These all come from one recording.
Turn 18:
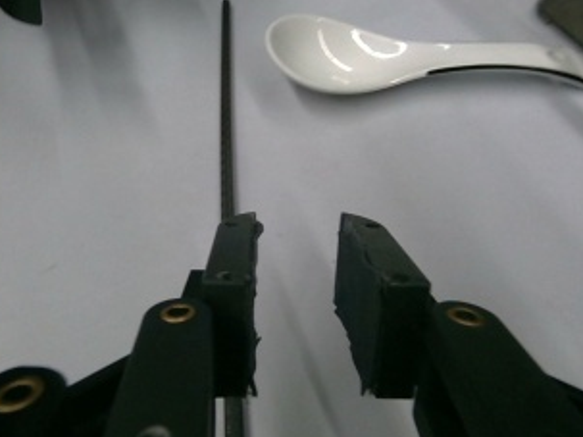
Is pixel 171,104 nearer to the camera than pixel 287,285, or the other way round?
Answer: Pixel 287,285
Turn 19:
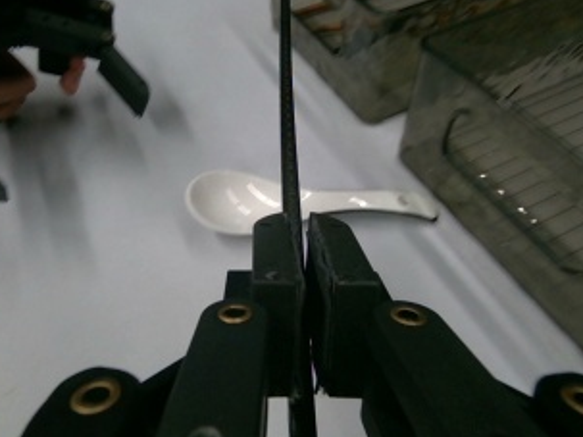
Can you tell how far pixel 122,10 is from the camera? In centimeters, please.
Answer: 38.8 centimetres
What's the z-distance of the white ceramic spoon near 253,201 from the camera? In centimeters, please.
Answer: 23.2 centimetres
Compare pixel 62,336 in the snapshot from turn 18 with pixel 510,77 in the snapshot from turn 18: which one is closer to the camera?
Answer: Pixel 62,336 in the snapshot from turn 18
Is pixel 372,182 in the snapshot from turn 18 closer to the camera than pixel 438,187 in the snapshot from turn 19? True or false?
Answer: True
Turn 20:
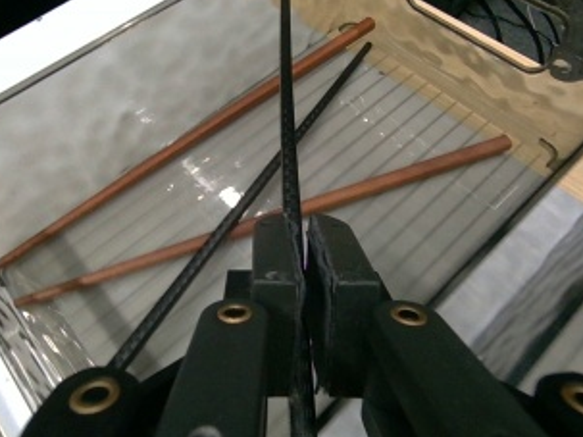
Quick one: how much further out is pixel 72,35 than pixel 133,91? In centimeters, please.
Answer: 8.2 centimetres
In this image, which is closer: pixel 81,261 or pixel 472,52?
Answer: Pixel 81,261
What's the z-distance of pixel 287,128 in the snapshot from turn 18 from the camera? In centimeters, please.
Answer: 17.9 centimetres
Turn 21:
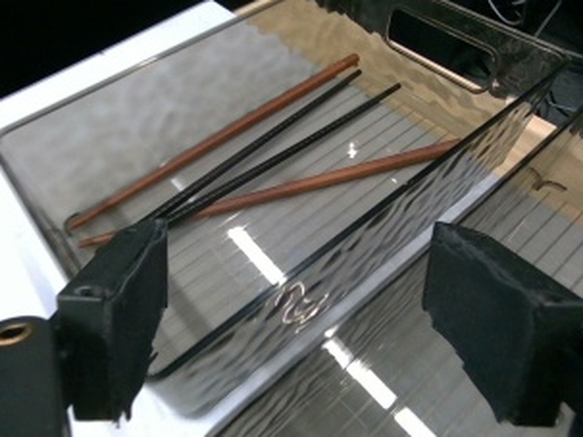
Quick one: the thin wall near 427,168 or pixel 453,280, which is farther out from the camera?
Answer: The thin wall near 427,168
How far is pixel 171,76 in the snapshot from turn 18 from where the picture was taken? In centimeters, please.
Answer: 19.8 centimetres
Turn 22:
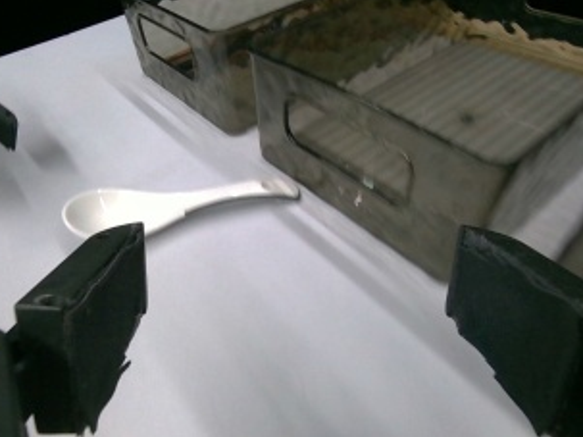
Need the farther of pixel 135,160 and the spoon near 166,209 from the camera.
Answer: Pixel 135,160
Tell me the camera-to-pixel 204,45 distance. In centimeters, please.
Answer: 25.8 centimetres
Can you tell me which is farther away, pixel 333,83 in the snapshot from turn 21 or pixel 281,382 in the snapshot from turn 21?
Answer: Pixel 333,83 in the snapshot from turn 21
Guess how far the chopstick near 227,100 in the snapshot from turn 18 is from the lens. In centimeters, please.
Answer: 18.7 centimetres
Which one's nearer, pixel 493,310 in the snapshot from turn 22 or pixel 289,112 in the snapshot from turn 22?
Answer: Pixel 493,310 in the snapshot from turn 22
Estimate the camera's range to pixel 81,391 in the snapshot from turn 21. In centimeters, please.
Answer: 6.6 centimetres
